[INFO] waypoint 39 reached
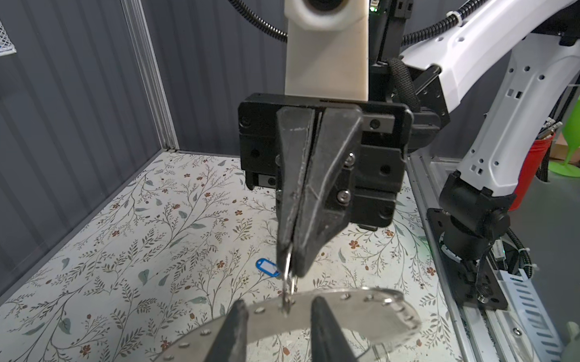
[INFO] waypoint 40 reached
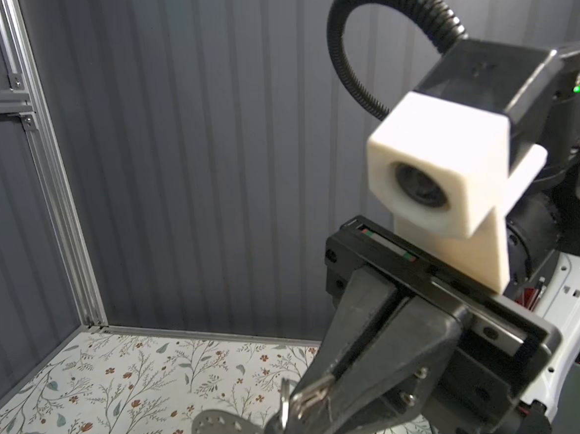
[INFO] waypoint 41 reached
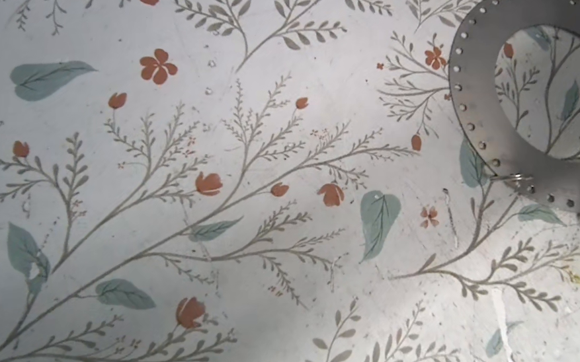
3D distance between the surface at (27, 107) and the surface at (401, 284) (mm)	181
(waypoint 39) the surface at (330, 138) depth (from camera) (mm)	131
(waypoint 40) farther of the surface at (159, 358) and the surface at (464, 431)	surface at (159, 358)
